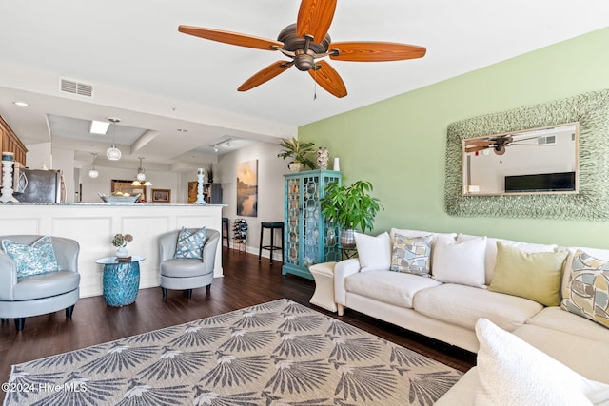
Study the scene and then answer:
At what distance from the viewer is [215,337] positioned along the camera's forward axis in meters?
2.68

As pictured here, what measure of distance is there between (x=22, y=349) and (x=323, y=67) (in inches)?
129

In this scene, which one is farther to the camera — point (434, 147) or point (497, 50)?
point (434, 147)

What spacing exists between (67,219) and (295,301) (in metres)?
2.99

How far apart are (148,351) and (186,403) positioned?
80 cm

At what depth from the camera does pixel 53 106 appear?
372 centimetres

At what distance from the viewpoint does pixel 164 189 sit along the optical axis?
449 inches

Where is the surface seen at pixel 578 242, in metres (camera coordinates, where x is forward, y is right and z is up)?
(2.62, 2.36, -0.35)

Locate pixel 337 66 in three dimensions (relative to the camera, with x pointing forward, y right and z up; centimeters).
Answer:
(322, 35, 146)

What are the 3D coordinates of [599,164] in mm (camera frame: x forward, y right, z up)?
(2518, 2443, 316)

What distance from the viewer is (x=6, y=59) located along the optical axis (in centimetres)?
304

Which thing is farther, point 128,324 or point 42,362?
point 128,324

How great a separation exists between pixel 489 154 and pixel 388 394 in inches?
99.4

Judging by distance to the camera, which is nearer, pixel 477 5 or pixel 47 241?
pixel 477 5

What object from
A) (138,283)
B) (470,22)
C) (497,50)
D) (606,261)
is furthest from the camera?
(138,283)

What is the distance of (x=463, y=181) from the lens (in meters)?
3.30

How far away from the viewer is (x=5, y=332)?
106 inches

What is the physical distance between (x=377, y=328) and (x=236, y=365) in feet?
4.54

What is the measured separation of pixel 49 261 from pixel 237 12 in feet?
9.97

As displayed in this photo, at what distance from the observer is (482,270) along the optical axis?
2701mm

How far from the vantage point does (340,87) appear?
2.79 meters

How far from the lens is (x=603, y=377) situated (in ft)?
4.38

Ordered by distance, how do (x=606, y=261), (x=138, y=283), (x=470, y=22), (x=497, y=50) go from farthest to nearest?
1. (x=138, y=283)
2. (x=497, y=50)
3. (x=470, y=22)
4. (x=606, y=261)
